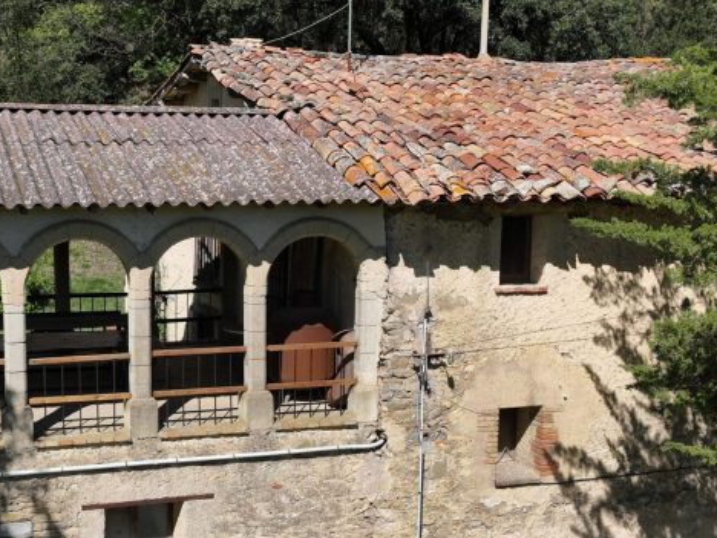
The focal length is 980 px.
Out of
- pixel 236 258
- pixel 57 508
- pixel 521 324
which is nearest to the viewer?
pixel 57 508

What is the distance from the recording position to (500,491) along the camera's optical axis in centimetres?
1193

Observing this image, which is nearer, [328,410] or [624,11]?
[328,410]

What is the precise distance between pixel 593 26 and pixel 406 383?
59.7 ft

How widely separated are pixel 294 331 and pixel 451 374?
1890 millimetres

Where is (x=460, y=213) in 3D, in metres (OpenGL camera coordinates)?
(1.11, 0.61, -11.30)

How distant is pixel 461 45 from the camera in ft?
91.6

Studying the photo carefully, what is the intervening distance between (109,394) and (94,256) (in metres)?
18.4

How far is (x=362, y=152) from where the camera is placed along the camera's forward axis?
1130 cm

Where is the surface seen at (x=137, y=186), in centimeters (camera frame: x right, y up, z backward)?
(-230, 87, -1000)

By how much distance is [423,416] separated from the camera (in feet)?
37.3

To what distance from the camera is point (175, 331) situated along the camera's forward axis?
1665 centimetres

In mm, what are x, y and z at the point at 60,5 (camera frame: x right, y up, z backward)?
(-9331, 8286, -30008)

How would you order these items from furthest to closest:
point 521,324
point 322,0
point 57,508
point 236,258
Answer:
1. point 322,0
2. point 236,258
3. point 521,324
4. point 57,508

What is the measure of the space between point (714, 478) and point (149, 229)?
815cm

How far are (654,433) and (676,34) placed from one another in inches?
766

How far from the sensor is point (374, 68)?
1433 cm

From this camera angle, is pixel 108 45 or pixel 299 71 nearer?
pixel 299 71

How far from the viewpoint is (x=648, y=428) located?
12691mm

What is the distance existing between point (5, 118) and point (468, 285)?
18.8 ft

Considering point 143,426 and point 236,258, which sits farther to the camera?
point 236,258

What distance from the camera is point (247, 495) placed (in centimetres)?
1079

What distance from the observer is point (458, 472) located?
11.7 meters
